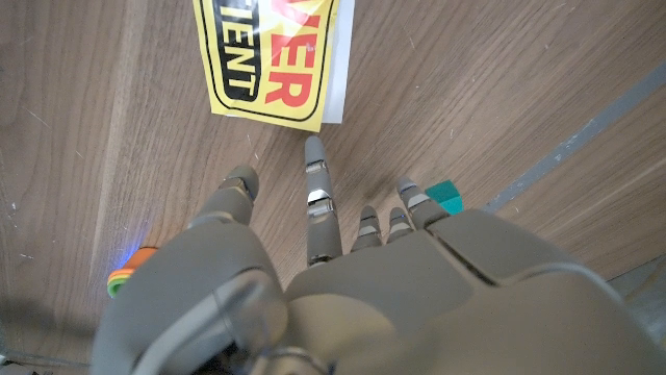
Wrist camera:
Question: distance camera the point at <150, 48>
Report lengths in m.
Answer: 0.171

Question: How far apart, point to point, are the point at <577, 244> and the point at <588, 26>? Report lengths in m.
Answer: 0.248

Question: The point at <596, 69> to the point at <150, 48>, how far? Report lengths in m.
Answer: 0.345

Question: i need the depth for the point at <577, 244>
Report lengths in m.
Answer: 0.295

